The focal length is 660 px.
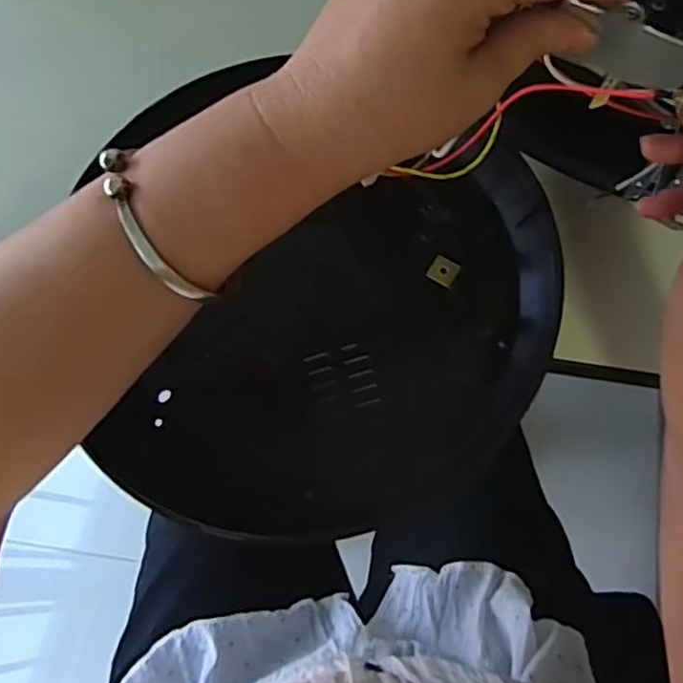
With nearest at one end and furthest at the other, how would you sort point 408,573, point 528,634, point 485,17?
point 485,17
point 528,634
point 408,573

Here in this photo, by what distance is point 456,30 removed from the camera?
7.21 inches

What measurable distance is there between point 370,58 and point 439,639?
0.44 m

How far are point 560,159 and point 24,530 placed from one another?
2.18 metres

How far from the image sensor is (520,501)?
56.2 cm

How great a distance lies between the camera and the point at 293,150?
208 mm

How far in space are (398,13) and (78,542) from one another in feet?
7.83

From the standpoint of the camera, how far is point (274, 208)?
0.22m

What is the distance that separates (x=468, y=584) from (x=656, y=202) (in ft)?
1.18

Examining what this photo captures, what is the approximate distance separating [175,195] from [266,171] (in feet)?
0.10

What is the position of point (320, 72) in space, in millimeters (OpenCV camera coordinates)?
(-6, -85, 200)

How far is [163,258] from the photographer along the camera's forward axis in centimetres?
22.7

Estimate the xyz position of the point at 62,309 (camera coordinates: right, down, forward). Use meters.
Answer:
(-0.088, -0.013, 0.231)

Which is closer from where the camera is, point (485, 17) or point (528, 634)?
point (485, 17)

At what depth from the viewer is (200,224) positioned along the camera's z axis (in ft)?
0.72

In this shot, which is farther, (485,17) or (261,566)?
(261,566)

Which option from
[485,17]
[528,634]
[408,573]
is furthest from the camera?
[408,573]

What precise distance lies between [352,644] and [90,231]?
1.186 ft

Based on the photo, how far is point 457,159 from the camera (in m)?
0.36

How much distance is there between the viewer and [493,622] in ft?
1.58

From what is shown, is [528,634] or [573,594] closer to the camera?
[528,634]

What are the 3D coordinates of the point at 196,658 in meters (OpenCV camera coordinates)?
(-0.095, 0.217, 0.511)

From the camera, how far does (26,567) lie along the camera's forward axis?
2207 millimetres
